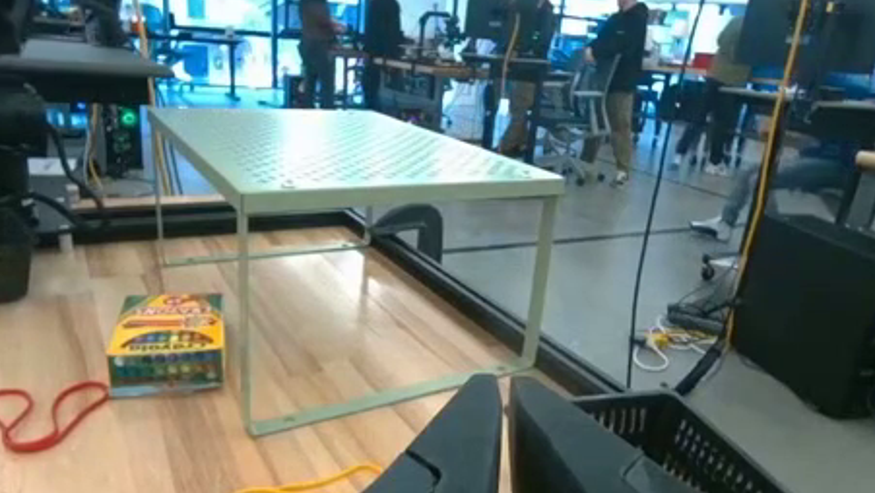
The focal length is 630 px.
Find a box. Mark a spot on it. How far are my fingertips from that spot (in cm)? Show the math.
Where the fingertips would meet: pixel (515, 401), depth ≈ 10.9 cm
Box: pixel (167, 344), depth ≈ 43.0 cm
Forward = object depth - fingertip depth = 43.0 - 10.9 = 32.1 cm
Right of the fingertips ≈ -20.6 cm
Down from the fingertips ≈ 1.6 cm
Distance = sqrt(forward^2 + right^2 + down^2) = sqrt(32.1^2 + (-20.6)^2 + 1.6^2) = 38.2 cm
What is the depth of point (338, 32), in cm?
381.4
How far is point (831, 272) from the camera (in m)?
2.067
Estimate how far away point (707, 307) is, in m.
2.805
